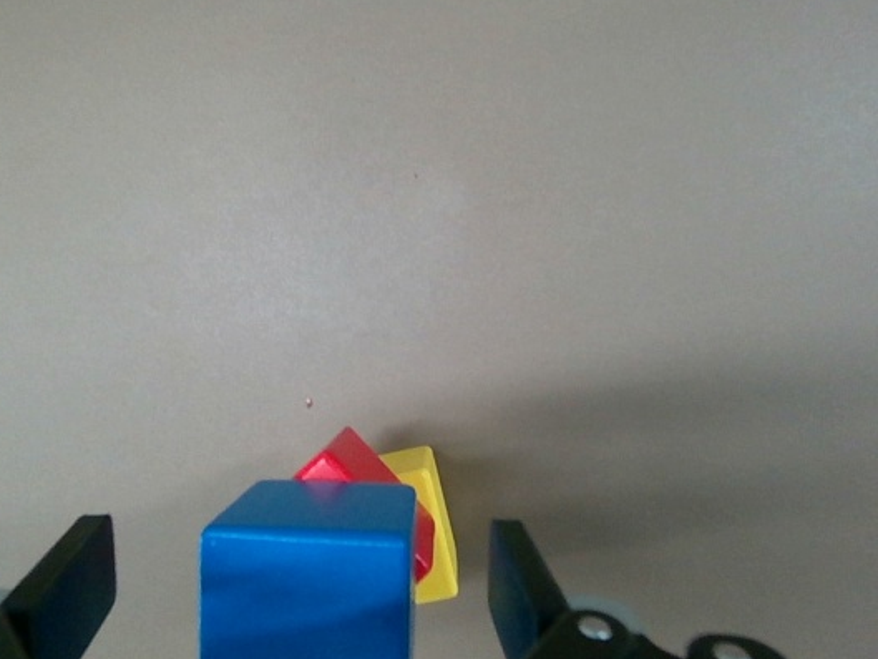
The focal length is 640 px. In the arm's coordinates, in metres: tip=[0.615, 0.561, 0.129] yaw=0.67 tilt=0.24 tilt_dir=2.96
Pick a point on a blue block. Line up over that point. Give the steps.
Blue block: pixel (304, 561)
Where the gripper would land: (308, 536)
Gap right in the image ≈ 0.005 m
Gap up in the image ≈ 0.001 m
Image right, in the arm's axes = (cos(yaw), sin(yaw)) = (cos(0.67), sin(0.67)) = (0.784, 0.621)
Image up, in the arm's axes = (-sin(yaw), cos(yaw)) = (-0.621, 0.784)
Move = gap right × image right + gap up × image up = 0.005 × (0.784, 0.621) + 0.001 × (-0.621, 0.784) = (0.003, 0.004) m
Target = tip + move = (0.615, 0.561) + (0.003, 0.004) = (0.618, 0.565) m
Distance to move = √(0.003² + 0.004²) = 0.005 m
Lined up already (within 0.02 m)? 0.005 < 0.02, so yes
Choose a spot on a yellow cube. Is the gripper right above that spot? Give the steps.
Yellow cube: pixel (410, 465)
Where the gripper would land: (308, 536)
Gap right in the image ≈ 0.021 m
Gap up in the image ≈ 0.000 m
Image right, in the arm's axes = (cos(yaw), sin(yaw)) = (cos(0.67), sin(0.67)) = (0.784, 0.621)
Image up, in the arm's axes = (-sin(yaw), cos(yaw)) = (-0.621, 0.784)
Move = gap right × image right + gap up × image up = 0.021 × (0.784, 0.621) + 0.000 × (-0.621, 0.784) = (0.016, 0.013) m
Target = tip + move = (0.615, 0.561) + (0.016, 0.013) = (0.631, 0.574) m
Distance to move = √(0.016² + 0.013²) = 0.021 m
Lined up (within 0.02 m)? 0.021 ≥ 0.02, so no
